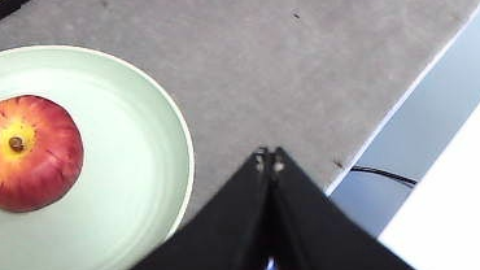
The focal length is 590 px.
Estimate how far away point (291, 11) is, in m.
0.588
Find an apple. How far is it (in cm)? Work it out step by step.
Position in the image: (21, 142)
Opposite edges: (7, 99), (38, 207)
Size in the image = sqrt((38 - 7)^2 + (207 - 99)^2) = 112 px
Real size ≈ 7.6 cm
Depth = focal length * real size / size in the image = 590 * 7.6 / 112 = 40.0 cm
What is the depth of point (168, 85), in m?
0.497
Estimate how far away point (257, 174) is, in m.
0.114
